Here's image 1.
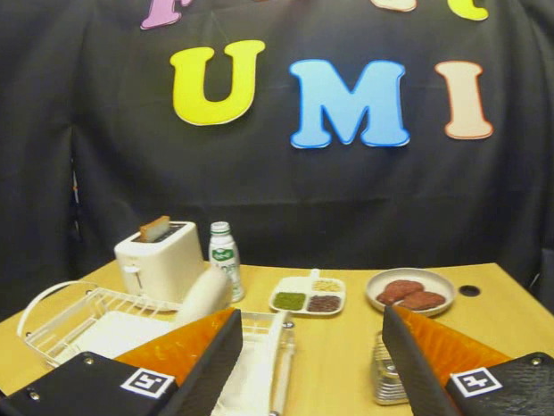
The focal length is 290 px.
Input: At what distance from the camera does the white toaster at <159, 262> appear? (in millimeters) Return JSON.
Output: {"estimate_mm": 512}
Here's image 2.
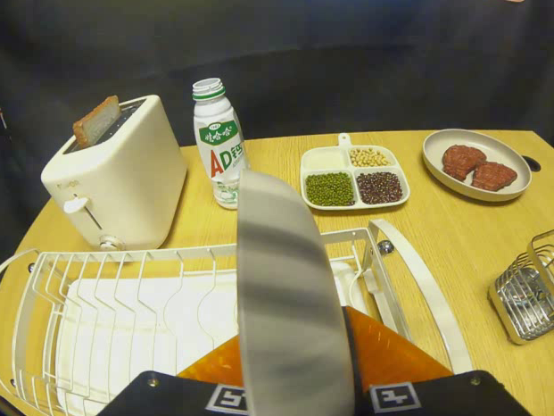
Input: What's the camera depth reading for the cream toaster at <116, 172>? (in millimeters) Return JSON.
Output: {"estimate_mm": 268}
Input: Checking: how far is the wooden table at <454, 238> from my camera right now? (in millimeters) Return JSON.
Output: {"estimate_mm": 307}
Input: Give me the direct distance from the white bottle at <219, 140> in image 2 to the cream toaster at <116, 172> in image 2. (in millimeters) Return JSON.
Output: {"estimate_mm": 122}
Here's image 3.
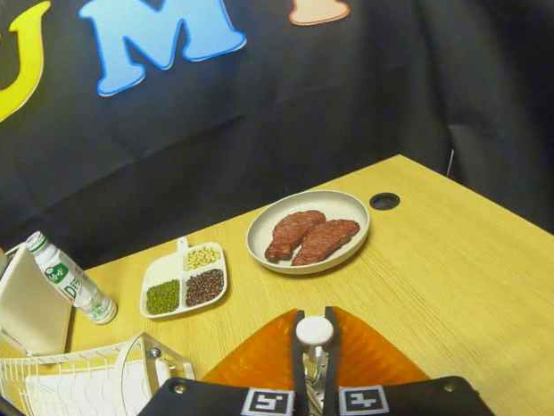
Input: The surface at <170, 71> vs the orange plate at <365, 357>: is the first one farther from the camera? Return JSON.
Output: {"estimate": true}
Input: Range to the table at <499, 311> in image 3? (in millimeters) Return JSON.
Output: {"estimate_mm": 218}
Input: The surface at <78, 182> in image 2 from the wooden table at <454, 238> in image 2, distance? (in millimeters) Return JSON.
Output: {"estimate_mm": 433}
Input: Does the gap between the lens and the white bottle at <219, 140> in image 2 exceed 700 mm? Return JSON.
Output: {"estimate": false}
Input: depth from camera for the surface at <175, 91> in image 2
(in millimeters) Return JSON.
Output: {"estimate_mm": 575}
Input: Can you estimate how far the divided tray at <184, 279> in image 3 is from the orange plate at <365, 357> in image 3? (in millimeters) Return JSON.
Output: {"estimate_mm": 382}
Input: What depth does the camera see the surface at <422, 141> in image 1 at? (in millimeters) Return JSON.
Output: {"estimate_mm": 783}
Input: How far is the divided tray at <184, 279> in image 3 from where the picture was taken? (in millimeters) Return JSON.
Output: {"estimate_mm": 426}
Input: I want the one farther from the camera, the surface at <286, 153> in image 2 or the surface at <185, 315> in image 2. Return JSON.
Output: {"estimate": "surface at <286, 153> in image 2"}
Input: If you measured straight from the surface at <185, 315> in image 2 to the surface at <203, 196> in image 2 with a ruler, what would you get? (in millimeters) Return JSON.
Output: {"estimate_mm": 214}
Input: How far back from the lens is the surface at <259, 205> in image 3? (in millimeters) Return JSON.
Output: {"estimate_mm": 747}
